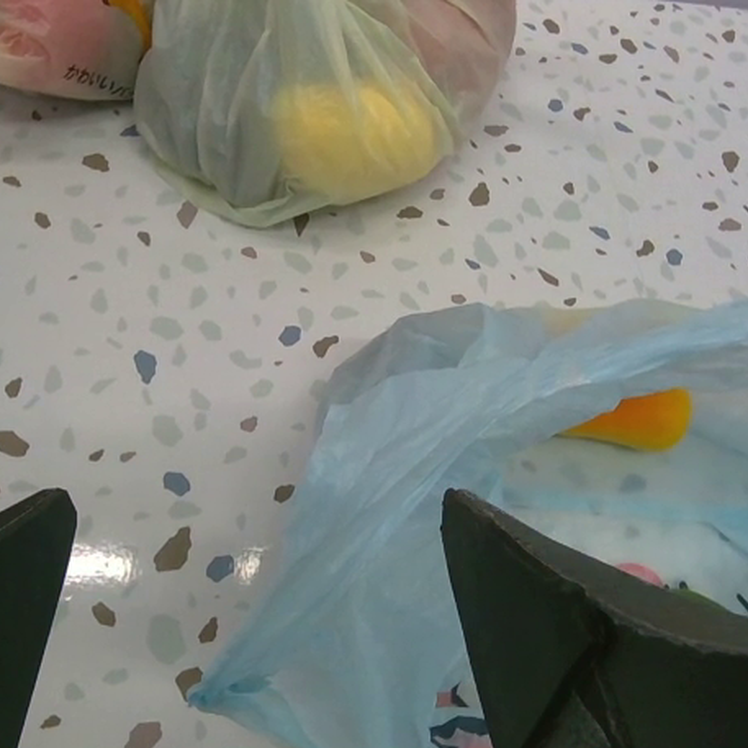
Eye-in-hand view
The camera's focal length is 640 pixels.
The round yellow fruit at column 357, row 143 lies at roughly 0.356 m from the camera.
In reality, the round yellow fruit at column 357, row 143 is 0.064 m wide.
